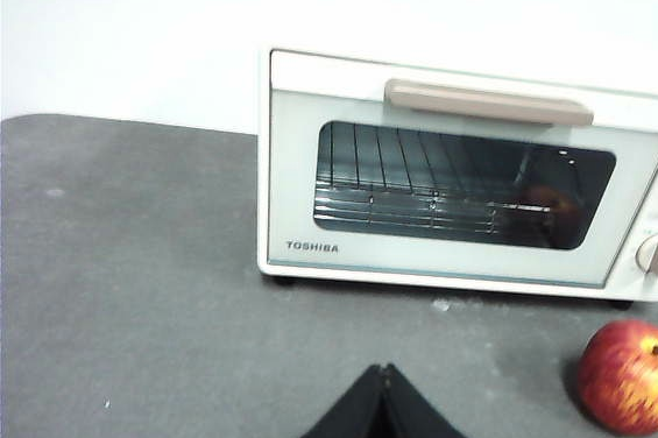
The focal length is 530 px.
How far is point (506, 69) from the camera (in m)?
0.346
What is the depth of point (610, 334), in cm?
36.8
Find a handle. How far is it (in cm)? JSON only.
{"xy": [402, 92], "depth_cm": 33.0}
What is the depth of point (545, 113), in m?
0.341
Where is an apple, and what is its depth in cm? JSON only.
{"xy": [637, 378], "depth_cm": 34.2}
